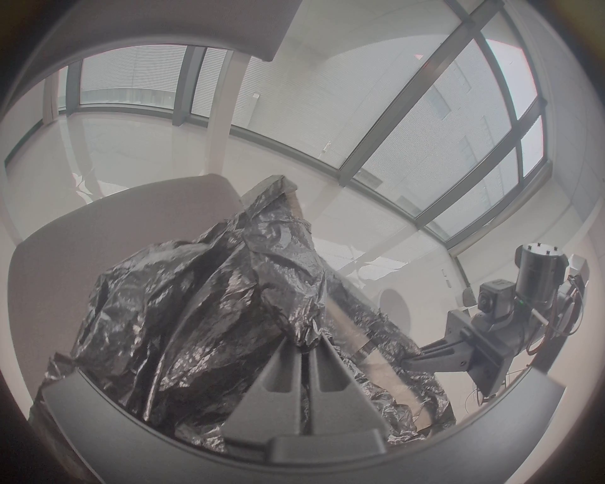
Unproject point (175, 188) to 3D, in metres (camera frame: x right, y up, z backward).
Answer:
(-0.164, 0.072, -0.170)

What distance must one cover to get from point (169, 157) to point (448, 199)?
2.762 metres

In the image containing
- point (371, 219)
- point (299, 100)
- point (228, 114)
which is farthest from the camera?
point (371, 219)

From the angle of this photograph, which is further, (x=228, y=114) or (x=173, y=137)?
(x=173, y=137)

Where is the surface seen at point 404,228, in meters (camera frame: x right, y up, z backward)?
(1.141, 0.166, -1.648)

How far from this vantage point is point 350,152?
4.182ft

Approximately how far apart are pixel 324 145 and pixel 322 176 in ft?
0.874

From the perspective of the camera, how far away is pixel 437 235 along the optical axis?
88.53 inches

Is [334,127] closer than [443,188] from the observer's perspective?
Yes

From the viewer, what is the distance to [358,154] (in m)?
1.203

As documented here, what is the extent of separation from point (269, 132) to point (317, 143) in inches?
15.64

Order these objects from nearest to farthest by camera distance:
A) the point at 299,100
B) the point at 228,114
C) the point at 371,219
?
the point at 228,114
the point at 299,100
the point at 371,219

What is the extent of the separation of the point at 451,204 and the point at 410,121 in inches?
51.80

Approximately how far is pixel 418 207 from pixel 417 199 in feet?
0.530

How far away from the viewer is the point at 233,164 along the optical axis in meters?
0.889

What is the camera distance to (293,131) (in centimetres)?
111.6

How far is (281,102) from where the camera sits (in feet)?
3.044

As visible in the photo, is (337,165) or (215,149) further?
(337,165)

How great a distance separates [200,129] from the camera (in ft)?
3.026

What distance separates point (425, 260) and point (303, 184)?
156.5 centimetres

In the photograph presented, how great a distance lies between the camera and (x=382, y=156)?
1.250 m

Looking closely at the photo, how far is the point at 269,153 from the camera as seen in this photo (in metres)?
1.129

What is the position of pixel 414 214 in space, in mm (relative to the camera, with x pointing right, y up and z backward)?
(1495, 390, -1891)
